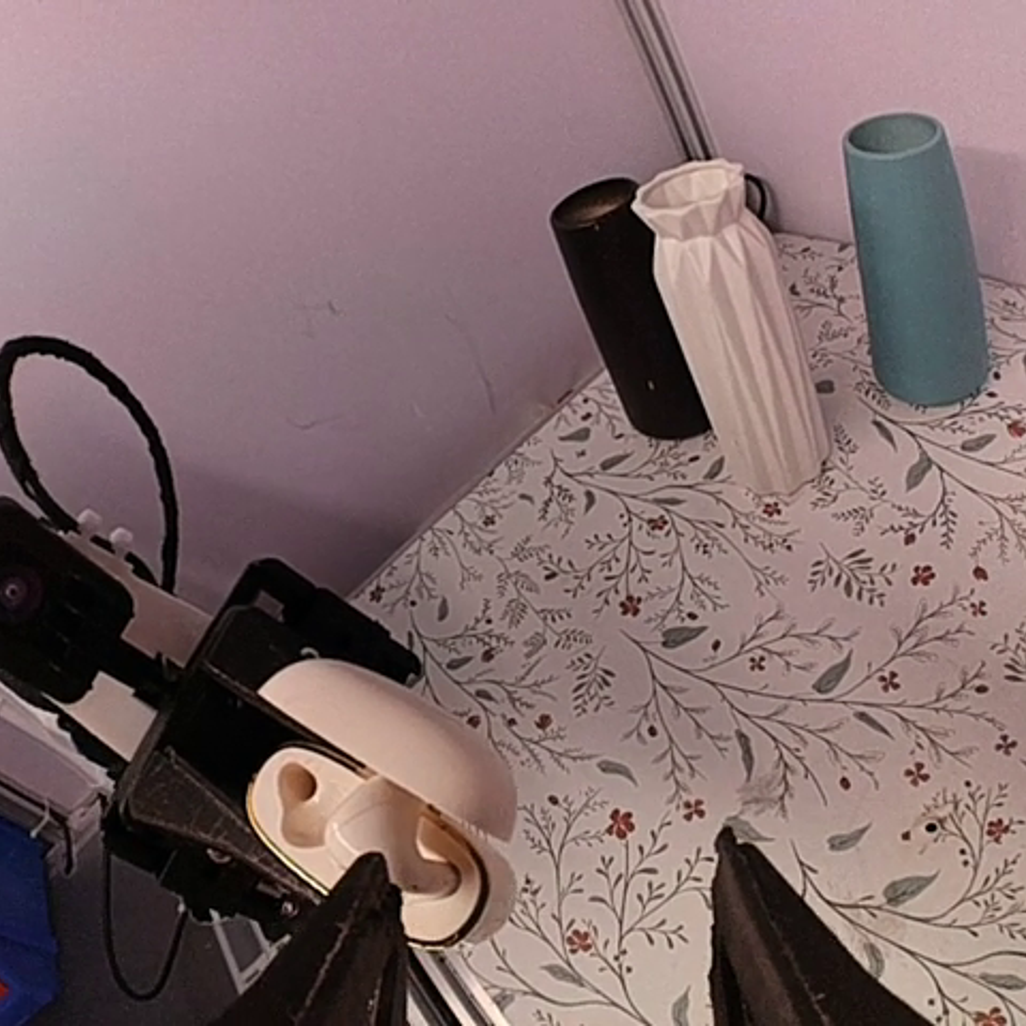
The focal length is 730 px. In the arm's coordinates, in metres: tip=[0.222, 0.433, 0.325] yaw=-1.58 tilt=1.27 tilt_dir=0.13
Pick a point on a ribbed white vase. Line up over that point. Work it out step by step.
Ribbed white vase: at (717, 261)
Going straight down, the gripper lands at: (813, 1009)
Offset right in the picture ≈ 0.061 m (as if seen from straight overhead; perspective puts the point's pixel left of the landing spot)
Offset up in the picture ≈ 0.352 m
Picture right, in the arm's axes = (cos(yaw), sin(yaw)) = (cos(-1.58), sin(-1.58)) = (-0.009, -1.000)
Picture up, in the arm's axes = (-sin(yaw), cos(yaw)) = (1.000, -0.009)
Move = offset right * picture right + offset up * picture up = 0.061 * (-0.009, -1.000) + 0.352 * (1.000, -0.009) = (0.351, -0.064) m
Target = tip + move = (0.222, 0.433) + (0.351, -0.064) = (0.573, 0.369) m
Distance to move = sqrt(0.351^2 + (-0.064)^2) = 0.357 m
Lined up already (within 0.02 m)? 0.357 >= 0.02, so no
